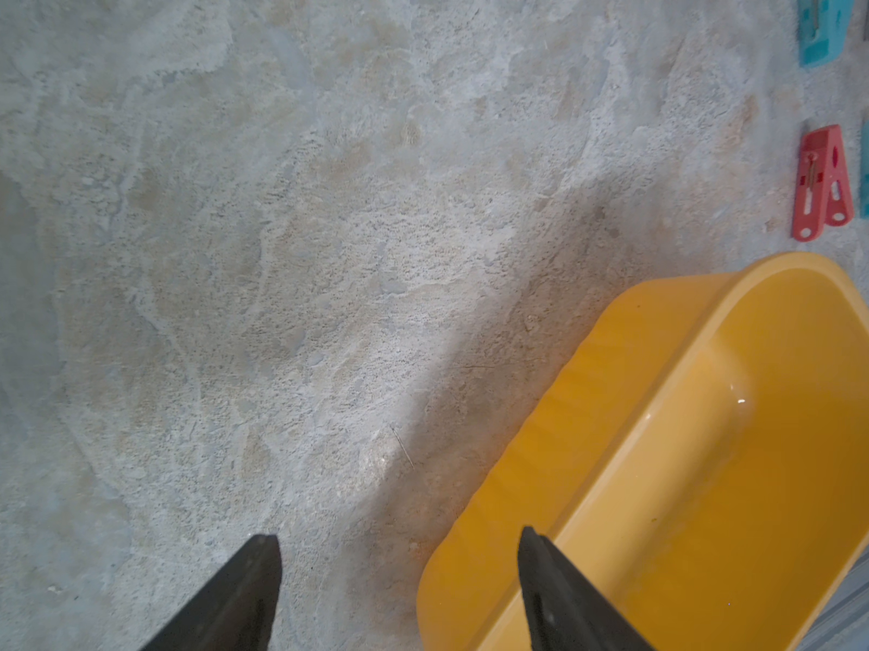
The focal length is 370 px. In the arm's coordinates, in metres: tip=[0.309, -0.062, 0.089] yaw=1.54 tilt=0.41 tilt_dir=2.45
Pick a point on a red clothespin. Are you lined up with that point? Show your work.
Red clothespin: at (823, 184)
Spot straight below the gripper: (359, 427)
Error right in the image ≈ 0.258 m
Error up in the image ≈ 0.114 m
Image right, in the arm's axes = (cos(yaw), sin(yaw)) = (cos(1.54), sin(1.54)) = (0.031, 1.000)
Image up, in the arm's axes = (-sin(yaw), cos(yaw)) = (-1.000, 0.031)
Move = error right * image right + error up * image up = 0.258 * (0.031, 1.000) + 0.114 * (-1.000, 0.031) = (-0.106, 0.262) m
New position = tip + move = (0.309, -0.062) + (-0.106, 0.262) = (0.203, 0.200) m
Length of the move = sqrt((-0.106)^2 + 0.262^2) = 0.283 m
Lined up (within 0.02 m)? 0.283 >= 0.02, so no
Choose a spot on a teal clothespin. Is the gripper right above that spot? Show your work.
Teal clothespin: at (819, 25)
Spot straight below the gripper: (359, 427)
Error right in the image ≈ 0.241 m
Error up in the image ≈ 0.188 m
Image right, in the arm's axes = (cos(yaw), sin(yaw)) = (cos(1.54), sin(1.54)) = (0.031, 1.000)
Image up, in the arm's axes = (-sin(yaw), cos(yaw)) = (-1.000, 0.031)
Move = error right * image right + error up * image up = 0.241 * (0.031, 1.000) + 0.188 * (-1.000, 0.031) = (-0.181, 0.247) m
New position = tip + move = (0.309, -0.062) + (-0.181, 0.247) = (0.128, 0.185) m
Length of the move = sqrt((-0.181)^2 + 0.247^2) = 0.306 m
Lined up (within 0.02 m)? 0.306 >= 0.02, so no
